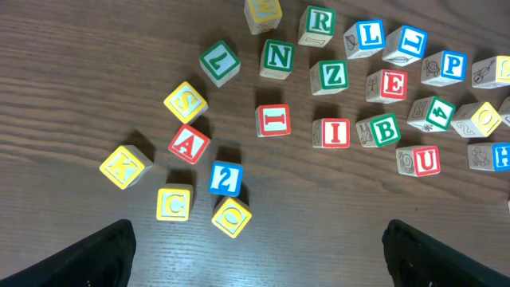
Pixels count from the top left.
**Turning the picture 90 degrees clockwise into portrait, which half would hold the block at (126, 164), the bottom or top?
A) bottom
B) top**
B

**Where, left or right, would the block at (126, 164) be in a top-bottom flipped copy of the picture?
A) left
B) right**
A

